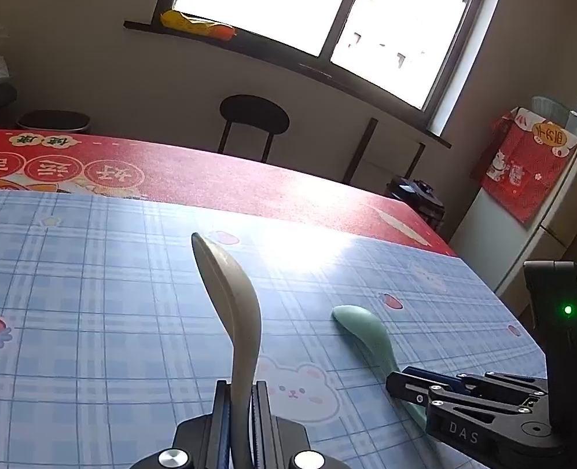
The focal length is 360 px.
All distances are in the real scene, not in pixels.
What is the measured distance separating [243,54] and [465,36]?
123.9 centimetres

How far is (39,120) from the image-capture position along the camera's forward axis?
819mm

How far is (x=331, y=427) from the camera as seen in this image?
18.8cm

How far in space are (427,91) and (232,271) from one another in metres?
1.895

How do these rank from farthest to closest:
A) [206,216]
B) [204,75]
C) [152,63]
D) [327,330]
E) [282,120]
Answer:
[282,120], [204,75], [152,63], [206,216], [327,330]

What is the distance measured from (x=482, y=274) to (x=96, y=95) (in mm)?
1863

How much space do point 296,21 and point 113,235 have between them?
1326 mm

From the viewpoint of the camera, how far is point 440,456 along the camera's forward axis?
0.644 ft

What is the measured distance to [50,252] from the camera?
0.218m

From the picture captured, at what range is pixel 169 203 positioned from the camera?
13.66 inches

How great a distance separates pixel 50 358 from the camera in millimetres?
149

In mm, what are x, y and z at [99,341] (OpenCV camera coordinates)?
(-106, 58, 174)

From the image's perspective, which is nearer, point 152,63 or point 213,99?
point 152,63

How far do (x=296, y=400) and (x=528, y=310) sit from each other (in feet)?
6.746

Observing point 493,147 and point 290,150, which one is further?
point 493,147

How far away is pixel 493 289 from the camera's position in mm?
1582

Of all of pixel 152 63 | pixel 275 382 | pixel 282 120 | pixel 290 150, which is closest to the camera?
pixel 275 382

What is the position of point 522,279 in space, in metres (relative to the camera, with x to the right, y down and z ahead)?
(1.204, 0.167, 1.532)

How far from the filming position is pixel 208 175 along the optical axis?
45.4 cm

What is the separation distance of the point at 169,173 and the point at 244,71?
2.923ft

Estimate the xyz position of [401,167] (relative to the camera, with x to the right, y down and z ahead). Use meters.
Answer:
(0.550, -0.339, 1.662)

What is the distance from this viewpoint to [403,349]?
28.9cm

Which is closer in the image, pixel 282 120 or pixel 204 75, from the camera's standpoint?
pixel 204 75
